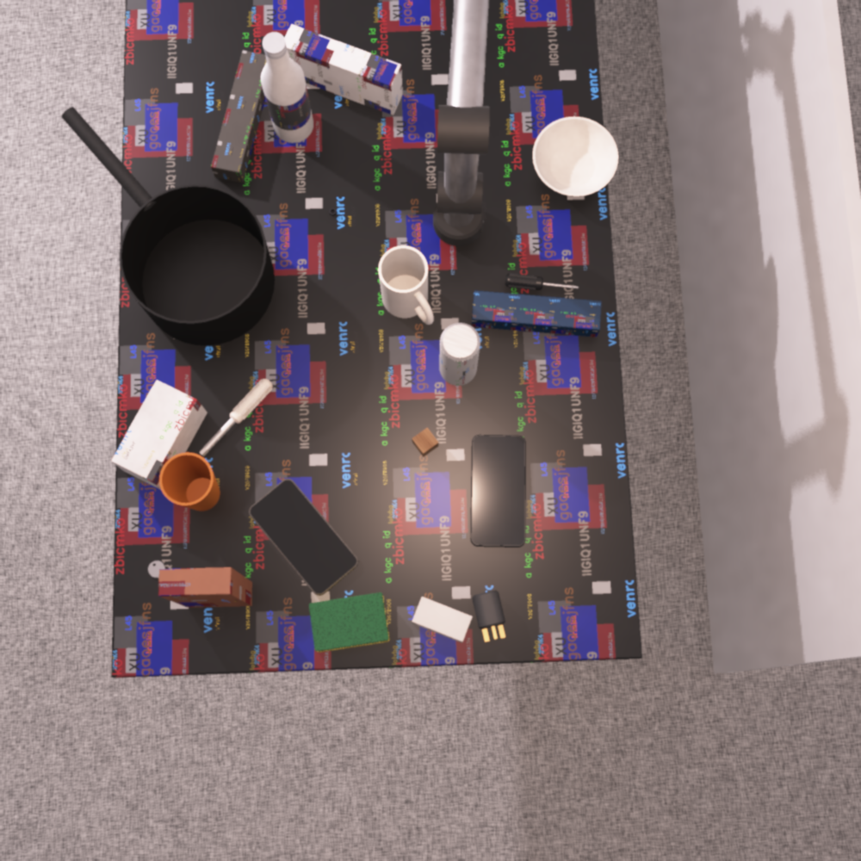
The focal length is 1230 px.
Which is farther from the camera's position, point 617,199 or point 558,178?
point 617,199

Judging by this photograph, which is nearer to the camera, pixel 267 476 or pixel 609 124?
pixel 267 476

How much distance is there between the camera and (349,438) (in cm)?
172.9

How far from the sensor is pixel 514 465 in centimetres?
171.2

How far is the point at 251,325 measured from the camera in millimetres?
1753

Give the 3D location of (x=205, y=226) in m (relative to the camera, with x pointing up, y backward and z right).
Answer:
(0.299, -1.795, -0.329)

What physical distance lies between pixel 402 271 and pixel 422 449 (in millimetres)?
263

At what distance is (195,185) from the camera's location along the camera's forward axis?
1.690m

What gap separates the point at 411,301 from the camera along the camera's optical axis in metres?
1.702

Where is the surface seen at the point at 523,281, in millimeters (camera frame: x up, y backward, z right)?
(212, -1758, 134)

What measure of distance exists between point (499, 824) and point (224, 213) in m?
1.298

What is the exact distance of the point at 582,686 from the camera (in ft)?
7.940

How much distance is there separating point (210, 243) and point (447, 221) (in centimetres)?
34.7

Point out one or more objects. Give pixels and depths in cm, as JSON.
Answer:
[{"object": "box", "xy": [346, 70], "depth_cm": 175.7}, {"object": "screwdriver", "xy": [241, 411], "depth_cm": 171.9}]

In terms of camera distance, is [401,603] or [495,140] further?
[495,140]

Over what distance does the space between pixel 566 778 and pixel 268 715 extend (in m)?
0.593

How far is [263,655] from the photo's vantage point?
5.457 ft

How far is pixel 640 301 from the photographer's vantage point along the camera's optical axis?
8.512 ft
